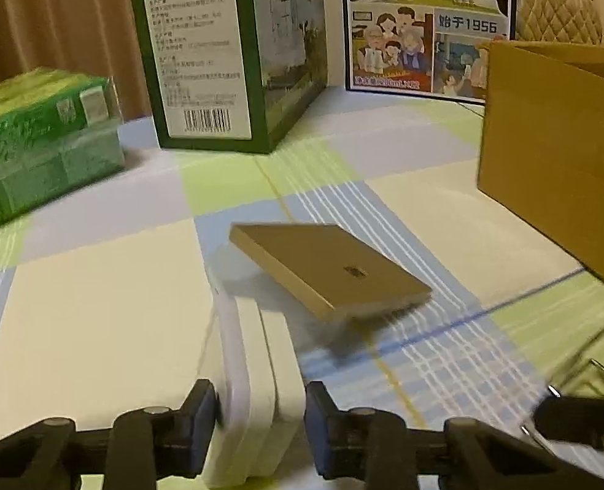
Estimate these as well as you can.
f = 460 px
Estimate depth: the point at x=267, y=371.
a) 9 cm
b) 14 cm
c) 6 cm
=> b
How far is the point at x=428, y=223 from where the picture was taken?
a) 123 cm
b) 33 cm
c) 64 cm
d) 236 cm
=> b
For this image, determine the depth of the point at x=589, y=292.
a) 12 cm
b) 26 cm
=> b
